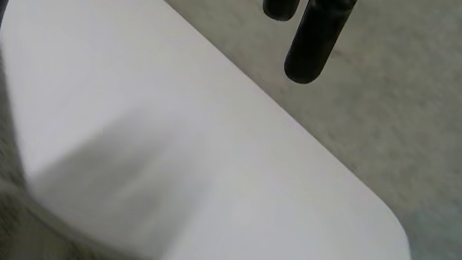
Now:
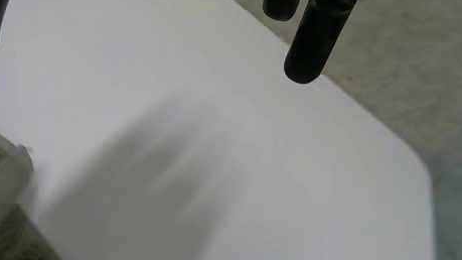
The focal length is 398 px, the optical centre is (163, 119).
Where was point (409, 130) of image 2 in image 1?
[387, 189]
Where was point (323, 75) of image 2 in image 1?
[306, 130]
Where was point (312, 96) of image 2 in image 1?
[298, 155]
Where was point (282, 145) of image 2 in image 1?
[276, 216]
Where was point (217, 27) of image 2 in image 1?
[207, 81]
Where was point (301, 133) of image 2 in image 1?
[292, 199]
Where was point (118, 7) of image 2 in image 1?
[109, 62]
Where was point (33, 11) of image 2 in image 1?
[22, 69]
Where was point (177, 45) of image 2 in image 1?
[170, 104]
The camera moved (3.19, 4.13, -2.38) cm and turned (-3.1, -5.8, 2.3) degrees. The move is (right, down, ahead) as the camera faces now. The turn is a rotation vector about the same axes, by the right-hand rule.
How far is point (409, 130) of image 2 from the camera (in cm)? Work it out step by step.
Same point in image 1: (387, 189)
Lens distortion: small
Without the rotation = (387, 189) rotated by (3.1, 5.8, -2.3) degrees = (444, 160)
Disparity in x = 444 − 409 = 35 px
Pixels from centre = 444 − 163 = 281 px
Depth = (focal length × move right − pixels from centre × move ahead) / disparity = (398 × 3.19 − 281 × (-2.38)) / 35 = (1269.62 − (-668.78)) / 35 = 1938.4 / 35 = 55.4 cm
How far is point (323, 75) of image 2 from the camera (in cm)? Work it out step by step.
Same point in image 1: (306, 130)
Lens distortion: small
Without the rotation = (306, 130) rotated by (3.1, 5.8, -2.3) degrees = (353, 102)
Disparity in x = 353 − 323 = 30 px
Pixels from centre = 353 − 163 = 190 px
Depth = (focal length × move right − pixels from centre × move ahead) / disparity = (398 × 3.19 − 190 × (-2.38)) / 30 = (1269.62 − (-452.2)) / 30 = 1721.82 / 30 = 57.4 cm
